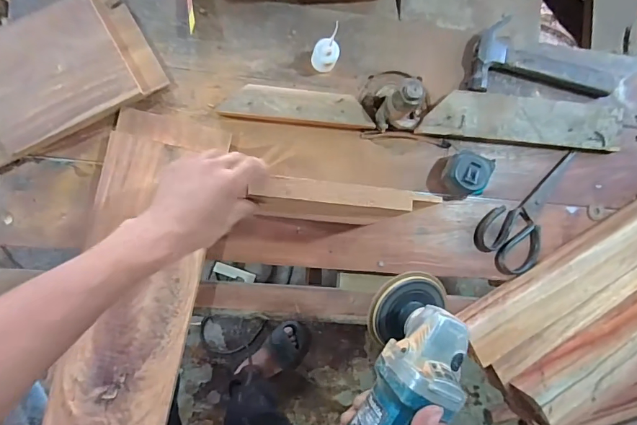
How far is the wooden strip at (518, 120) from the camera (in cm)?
65.1
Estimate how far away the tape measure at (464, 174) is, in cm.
62.9
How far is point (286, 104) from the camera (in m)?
0.590
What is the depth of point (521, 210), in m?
0.653
